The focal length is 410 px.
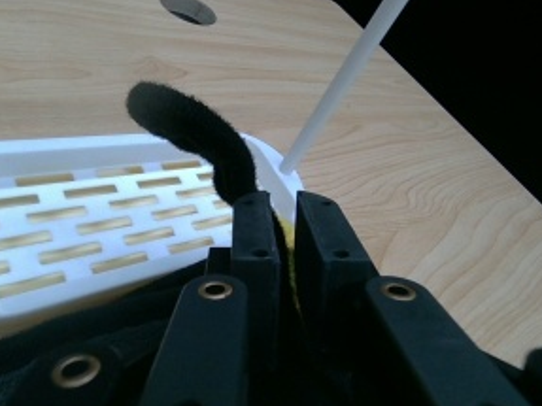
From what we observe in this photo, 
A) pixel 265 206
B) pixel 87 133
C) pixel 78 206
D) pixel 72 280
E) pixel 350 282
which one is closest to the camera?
pixel 350 282

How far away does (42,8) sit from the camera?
254mm

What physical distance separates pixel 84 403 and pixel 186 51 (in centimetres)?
28.3

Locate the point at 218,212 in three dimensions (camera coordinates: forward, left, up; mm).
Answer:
(193, 25, -4)

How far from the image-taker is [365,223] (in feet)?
0.848

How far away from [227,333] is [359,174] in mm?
244

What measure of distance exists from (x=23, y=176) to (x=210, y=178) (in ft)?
0.274

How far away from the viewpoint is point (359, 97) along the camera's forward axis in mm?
373

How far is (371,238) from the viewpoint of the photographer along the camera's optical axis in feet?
0.826

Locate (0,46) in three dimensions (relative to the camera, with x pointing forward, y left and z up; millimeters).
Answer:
(216, 150, 87)

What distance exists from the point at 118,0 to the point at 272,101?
0.140m

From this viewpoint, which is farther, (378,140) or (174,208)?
(378,140)

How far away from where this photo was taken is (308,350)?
84 mm

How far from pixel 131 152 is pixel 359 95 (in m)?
0.253

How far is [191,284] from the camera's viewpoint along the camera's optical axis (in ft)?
0.234

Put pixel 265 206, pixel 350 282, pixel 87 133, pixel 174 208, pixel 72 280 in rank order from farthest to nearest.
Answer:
1. pixel 87 133
2. pixel 174 208
3. pixel 72 280
4. pixel 265 206
5. pixel 350 282

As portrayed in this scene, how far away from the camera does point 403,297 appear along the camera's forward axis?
71 mm

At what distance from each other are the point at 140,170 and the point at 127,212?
0.026 meters

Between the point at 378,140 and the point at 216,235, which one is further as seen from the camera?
the point at 378,140

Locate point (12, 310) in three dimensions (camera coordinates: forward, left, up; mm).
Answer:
(120, 80, -33)

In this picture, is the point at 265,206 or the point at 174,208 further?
the point at 174,208

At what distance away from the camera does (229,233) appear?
188 mm

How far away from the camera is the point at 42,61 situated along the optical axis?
223mm
